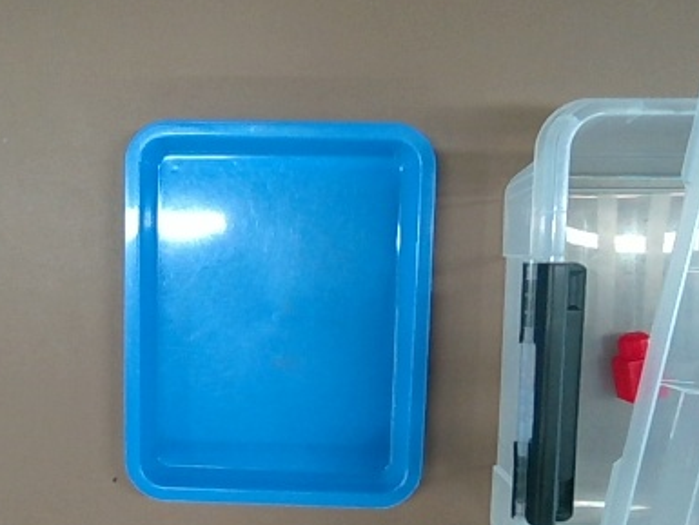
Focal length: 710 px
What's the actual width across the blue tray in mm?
266
